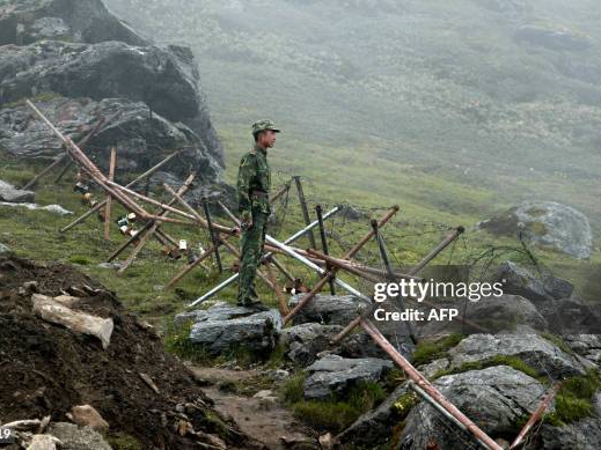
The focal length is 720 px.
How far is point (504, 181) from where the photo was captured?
54181mm

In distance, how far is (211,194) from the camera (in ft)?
86.6

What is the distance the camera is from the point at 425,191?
4702 centimetres

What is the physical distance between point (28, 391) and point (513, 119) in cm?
7543

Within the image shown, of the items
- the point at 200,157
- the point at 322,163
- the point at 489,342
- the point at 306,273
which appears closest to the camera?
the point at 489,342

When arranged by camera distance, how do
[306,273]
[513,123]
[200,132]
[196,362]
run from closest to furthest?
[196,362]
[306,273]
[200,132]
[513,123]

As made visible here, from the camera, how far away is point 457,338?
982cm

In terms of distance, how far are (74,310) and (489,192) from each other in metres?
43.6

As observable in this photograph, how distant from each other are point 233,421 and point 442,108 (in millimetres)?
74165

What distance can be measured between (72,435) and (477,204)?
41.3 metres

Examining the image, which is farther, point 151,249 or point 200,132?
point 200,132

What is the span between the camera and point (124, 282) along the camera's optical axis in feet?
56.3

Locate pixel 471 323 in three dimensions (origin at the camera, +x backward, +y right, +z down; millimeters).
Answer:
(-9849, 2342, 1345)

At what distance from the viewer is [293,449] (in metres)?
8.52

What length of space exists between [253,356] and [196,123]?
23.0 m

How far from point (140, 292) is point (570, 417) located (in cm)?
1126

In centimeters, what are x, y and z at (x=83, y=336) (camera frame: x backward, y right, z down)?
(-864, -260, 134)

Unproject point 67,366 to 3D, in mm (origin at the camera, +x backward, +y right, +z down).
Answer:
(-7701, -2495, 1514)

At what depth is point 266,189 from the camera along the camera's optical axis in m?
13.0

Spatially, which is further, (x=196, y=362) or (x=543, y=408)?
(x=196, y=362)

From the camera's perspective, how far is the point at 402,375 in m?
9.69

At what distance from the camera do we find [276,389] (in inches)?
418

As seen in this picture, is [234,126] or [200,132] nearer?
[200,132]
